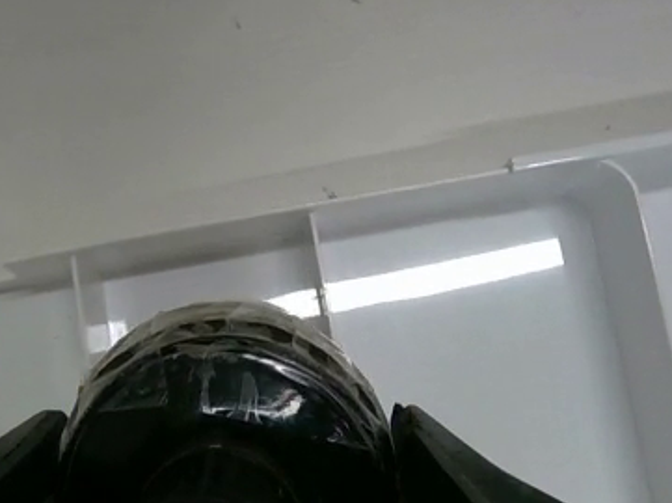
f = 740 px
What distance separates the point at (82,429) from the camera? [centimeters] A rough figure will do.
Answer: About 11 cm.
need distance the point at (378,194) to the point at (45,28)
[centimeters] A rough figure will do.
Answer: About 15 cm.
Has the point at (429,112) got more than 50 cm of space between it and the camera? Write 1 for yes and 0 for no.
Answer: 0
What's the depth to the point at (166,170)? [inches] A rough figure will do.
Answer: About 11 in.
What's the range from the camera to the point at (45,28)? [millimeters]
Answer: About 288 mm.
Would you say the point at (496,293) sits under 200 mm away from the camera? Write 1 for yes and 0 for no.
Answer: 0
